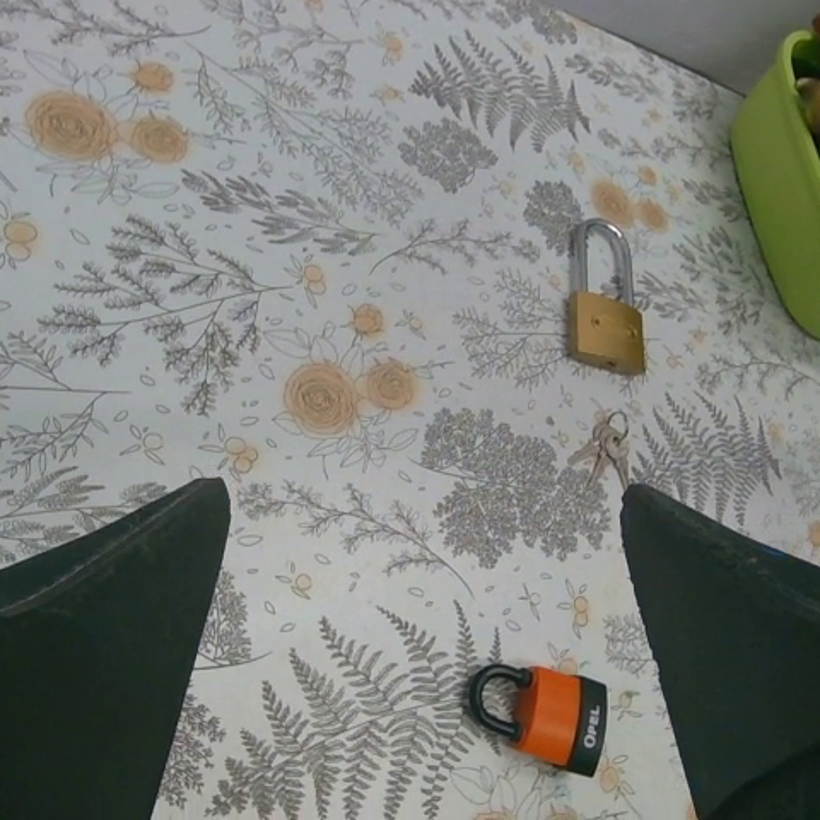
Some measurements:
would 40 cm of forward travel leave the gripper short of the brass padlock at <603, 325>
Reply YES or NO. NO.
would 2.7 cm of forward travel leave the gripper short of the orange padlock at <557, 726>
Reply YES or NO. NO.
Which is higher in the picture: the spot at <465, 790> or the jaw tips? The jaw tips.
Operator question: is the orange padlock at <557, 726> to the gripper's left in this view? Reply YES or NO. NO.
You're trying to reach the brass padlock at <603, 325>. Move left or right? Right.
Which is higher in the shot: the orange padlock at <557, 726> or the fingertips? The fingertips.
